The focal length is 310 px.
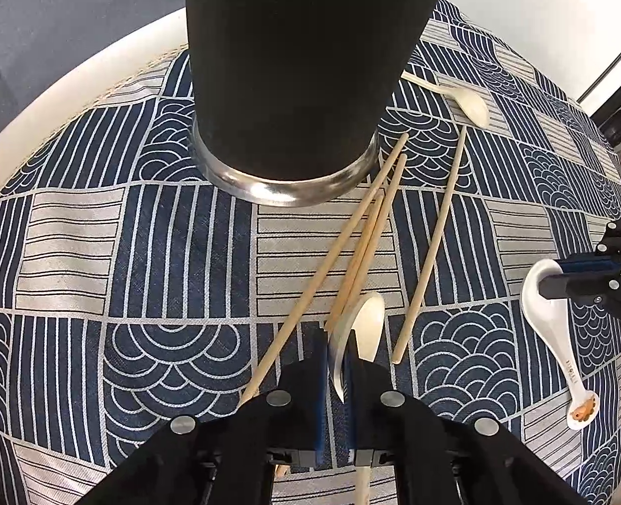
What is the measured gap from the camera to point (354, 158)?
6.32 inches

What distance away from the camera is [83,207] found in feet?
0.46

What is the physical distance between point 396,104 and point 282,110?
137 mm

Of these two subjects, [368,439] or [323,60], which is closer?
[368,439]

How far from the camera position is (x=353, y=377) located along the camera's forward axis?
9.0cm

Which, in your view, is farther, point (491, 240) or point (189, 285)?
point (491, 240)

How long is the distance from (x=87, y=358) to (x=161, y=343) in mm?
43

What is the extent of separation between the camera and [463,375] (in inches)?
5.48

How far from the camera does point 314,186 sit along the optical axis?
0.518ft

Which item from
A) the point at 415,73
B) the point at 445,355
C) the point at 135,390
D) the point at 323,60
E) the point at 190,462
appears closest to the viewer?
the point at 190,462

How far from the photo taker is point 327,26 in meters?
0.07

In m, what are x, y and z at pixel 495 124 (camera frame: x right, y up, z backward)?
(0.170, 0.122, -0.230)

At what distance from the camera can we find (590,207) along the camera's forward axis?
22.4 centimetres

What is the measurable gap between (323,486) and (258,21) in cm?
18.3

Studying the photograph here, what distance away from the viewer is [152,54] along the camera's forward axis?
19.4 centimetres

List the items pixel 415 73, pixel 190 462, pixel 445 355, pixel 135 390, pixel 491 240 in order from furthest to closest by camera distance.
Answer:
pixel 415 73 > pixel 491 240 > pixel 445 355 > pixel 135 390 > pixel 190 462

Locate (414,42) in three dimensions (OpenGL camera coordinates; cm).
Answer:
(4.1, 8.7, -9.9)

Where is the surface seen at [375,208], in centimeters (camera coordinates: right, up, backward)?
(3.6, 2.4, -16.6)

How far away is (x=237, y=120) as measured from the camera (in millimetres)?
119

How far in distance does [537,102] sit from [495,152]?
19.3 centimetres

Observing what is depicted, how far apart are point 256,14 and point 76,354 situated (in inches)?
6.35

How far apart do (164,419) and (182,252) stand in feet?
0.26

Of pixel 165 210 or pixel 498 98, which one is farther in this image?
pixel 498 98
